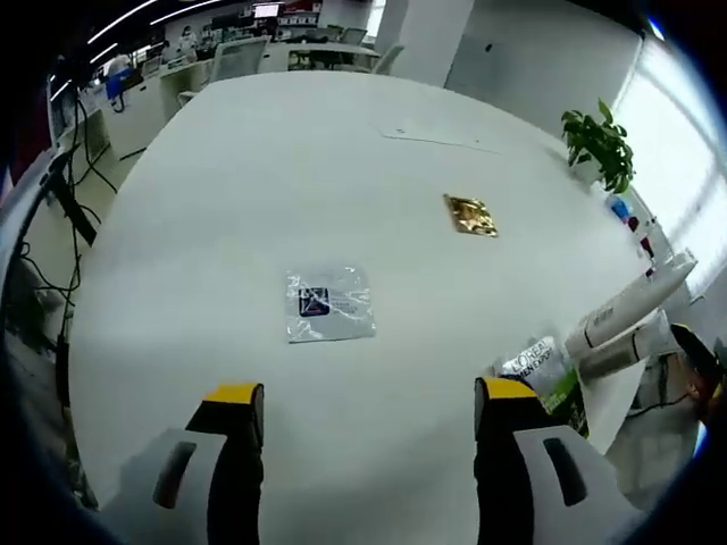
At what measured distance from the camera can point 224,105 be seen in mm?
379

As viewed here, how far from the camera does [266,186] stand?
0.241 meters

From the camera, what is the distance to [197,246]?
0.185m

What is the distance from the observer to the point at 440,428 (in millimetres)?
142

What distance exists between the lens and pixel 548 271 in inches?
9.98

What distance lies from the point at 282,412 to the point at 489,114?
1023mm

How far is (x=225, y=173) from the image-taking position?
0.245 meters

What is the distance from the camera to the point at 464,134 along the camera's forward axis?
17.50 inches

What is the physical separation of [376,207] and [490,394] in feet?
0.694

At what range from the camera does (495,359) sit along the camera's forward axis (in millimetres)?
178

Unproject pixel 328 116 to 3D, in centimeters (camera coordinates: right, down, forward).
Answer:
(-7.3, -28.5, 37.0)

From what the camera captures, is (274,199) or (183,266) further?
(274,199)

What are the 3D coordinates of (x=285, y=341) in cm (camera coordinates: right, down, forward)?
(-5.9, 5.0, 16.0)

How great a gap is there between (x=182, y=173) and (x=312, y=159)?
19.1cm

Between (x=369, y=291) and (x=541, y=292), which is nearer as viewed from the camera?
(x=369, y=291)

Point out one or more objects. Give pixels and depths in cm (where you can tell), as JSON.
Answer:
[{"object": "clear sachet", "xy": [327, 304]}, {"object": "gold sachet", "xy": [470, 215], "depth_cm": 27.5}]

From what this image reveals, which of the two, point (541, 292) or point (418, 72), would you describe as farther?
point (418, 72)

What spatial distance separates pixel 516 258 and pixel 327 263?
22.0 centimetres
